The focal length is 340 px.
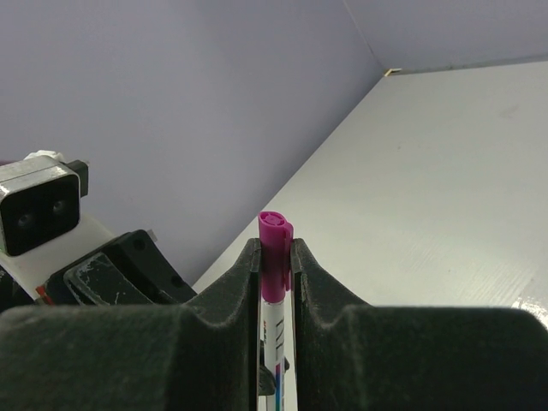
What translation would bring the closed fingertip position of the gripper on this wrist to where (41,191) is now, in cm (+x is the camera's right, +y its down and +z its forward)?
(-12.1, -2.5, 2.0)

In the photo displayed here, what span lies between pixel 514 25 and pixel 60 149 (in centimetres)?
82.2

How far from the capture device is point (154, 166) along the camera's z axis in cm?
69.0

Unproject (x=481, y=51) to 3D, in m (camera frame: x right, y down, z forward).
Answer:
(0.388, -0.304, 0.638)

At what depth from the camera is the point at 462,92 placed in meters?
0.608

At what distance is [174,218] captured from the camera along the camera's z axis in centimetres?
74.1

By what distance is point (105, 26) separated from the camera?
58.5 cm

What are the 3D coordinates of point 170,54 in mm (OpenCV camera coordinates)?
(-210, -301, 645)

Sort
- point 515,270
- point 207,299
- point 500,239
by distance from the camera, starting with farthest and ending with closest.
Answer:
point 500,239
point 515,270
point 207,299

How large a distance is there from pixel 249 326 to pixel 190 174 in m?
0.685

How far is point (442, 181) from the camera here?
503mm

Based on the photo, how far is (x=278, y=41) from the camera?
73.1cm

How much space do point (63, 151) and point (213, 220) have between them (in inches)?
12.81

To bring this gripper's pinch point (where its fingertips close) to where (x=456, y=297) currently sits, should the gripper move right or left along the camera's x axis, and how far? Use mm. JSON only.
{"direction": "right", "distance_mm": 202}

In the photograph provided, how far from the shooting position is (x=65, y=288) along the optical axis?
175mm

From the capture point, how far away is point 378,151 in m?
0.652

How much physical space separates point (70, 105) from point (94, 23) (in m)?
0.148

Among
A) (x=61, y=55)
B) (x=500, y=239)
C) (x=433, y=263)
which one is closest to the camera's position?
(x=500, y=239)

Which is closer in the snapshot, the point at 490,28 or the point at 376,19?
the point at 490,28

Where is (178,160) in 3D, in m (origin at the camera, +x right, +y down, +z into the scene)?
(-0.213, -0.104, 0.708)

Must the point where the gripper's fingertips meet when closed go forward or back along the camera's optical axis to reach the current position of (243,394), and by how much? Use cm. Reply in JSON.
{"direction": "back", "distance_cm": 7.4}

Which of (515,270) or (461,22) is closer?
(515,270)

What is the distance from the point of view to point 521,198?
1.334ft

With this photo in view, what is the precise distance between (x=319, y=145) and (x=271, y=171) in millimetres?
145

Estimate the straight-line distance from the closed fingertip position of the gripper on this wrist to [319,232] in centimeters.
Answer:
46.1

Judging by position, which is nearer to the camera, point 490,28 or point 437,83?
point 490,28

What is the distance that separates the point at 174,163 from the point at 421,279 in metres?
0.526
